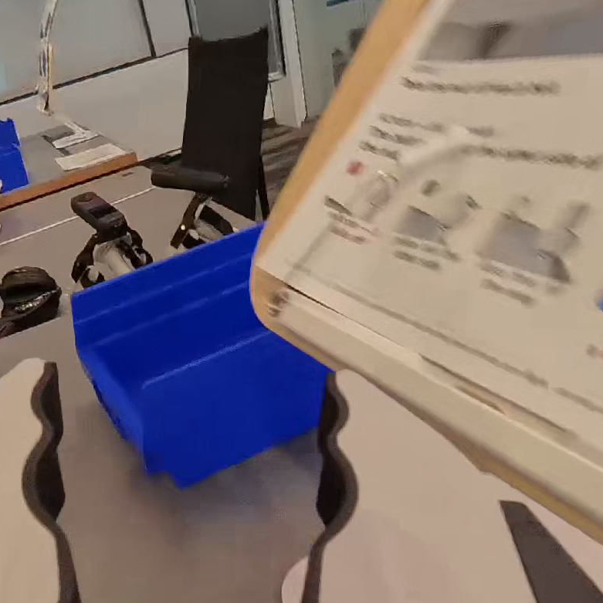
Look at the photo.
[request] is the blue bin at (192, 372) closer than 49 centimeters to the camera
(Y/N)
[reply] Y
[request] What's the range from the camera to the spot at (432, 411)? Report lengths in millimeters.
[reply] 196 millimeters, roughly.
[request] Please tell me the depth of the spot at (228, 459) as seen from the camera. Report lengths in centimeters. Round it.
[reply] I'd say 44 centimeters.
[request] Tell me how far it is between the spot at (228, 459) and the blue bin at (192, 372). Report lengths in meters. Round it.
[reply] Just about 0.09 meters.
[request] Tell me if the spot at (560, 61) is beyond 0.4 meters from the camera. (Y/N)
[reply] N
